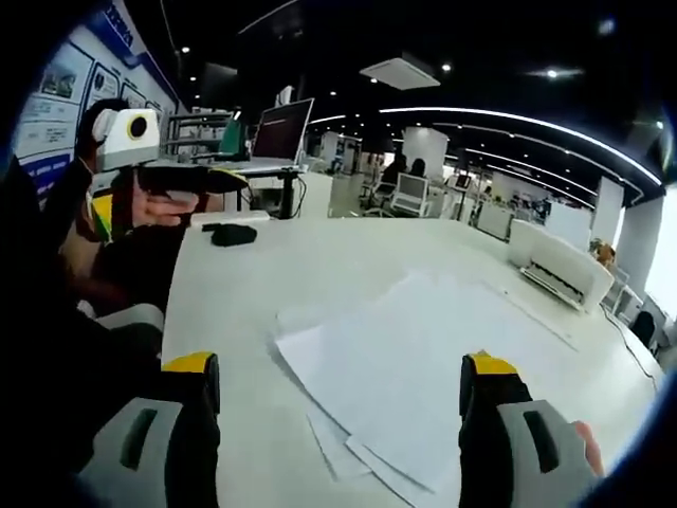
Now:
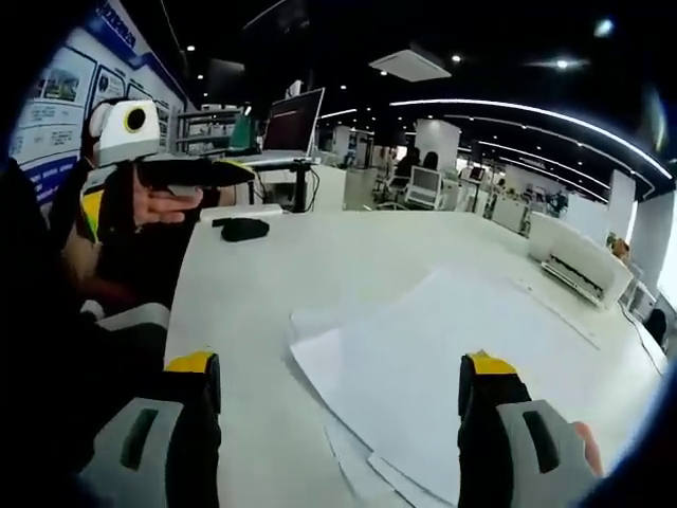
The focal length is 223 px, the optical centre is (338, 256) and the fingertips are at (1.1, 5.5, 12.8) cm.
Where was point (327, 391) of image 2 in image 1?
[310, 381]
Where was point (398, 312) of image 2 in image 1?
[378, 313]
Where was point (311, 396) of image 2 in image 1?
[295, 386]
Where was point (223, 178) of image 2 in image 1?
[218, 185]
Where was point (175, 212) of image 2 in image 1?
[170, 215]
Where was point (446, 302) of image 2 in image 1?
[425, 305]
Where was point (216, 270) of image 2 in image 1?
[207, 273]
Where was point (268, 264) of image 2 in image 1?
[255, 266]
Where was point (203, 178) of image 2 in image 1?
[199, 185]
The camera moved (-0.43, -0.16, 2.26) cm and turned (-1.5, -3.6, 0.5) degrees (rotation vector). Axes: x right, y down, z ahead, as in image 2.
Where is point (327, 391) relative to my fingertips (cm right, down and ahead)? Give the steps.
In image 1: (310, 381)
Lens distortion: too large to triangulate
Estimated depth ≈ 15.8 cm
Right of the camera ≈ -0.9 cm
Down from the camera ≈ 11.0 cm
From the fingertips = (right, down, depth) - fingertips = (-0.9, 11.0, 15.8) - (1.1, 5.5, 12.8) = (-2.0, 5.5, 3.0) cm
Would the fingertips close on that exact spot? no
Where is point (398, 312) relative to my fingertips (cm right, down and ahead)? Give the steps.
In image 1: (378, 313)
Lens distortion: small
Without the rotation = (378, 313) rotated by (1.5, 3.6, -0.5) degrees = (393, 307)
Parallax in x = 393 - 398 = -5 px, too small to triangulate
Estimated depth ≈ 26.1 cm
Right of the camera ≈ 7.3 cm
Down from the camera ≈ 6.9 cm
From the fingertips = (right, down, depth) - fingertips = (7.3, 6.9, 26.1) - (1.1, 5.5, 12.8) = (6.2, 1.4, 13.3) cm
Would the fingertips close on that exact spot? no
